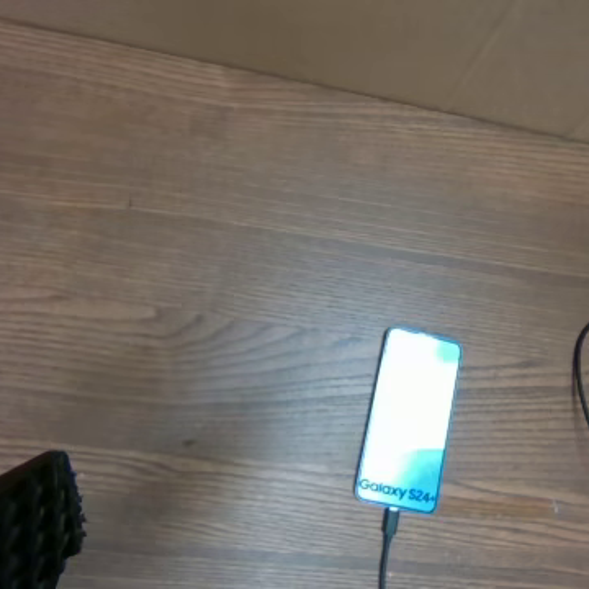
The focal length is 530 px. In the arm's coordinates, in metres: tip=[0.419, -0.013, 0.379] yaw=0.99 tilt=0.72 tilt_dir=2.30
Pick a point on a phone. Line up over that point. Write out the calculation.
Phone: at (408, 421)
Going straight down, the gripper lands at: (239, 436)
Gap right in the picture ≈ 0.151 m
Gap up in the picture ≈ 0.014 m
Picture right, in the arm's axes = (cos(yaw), sin(yaw)) = (cos(0.99), sin(0.99)) = (0.549, 0.836)
Picture up, in the arm's axes = (-sin(yaw), cos(yaw)) = (-0.836, 0.549)
Move = gap right × picture right + gap up × picture up = 0.151 × (0.549, 0.836) + 0.014 × (-0.836, 0.549) = (0.071, 0.134) m
Target = tip + move = (0.419, -0.013) + (0.071, 0.134) = (0.490, 0.121) m
Distance to move = √(0.071² + 0.134²) = 0.152 m
Lined up before the move (within 0.02 m)? 0.152 ≥ 0.02, so no
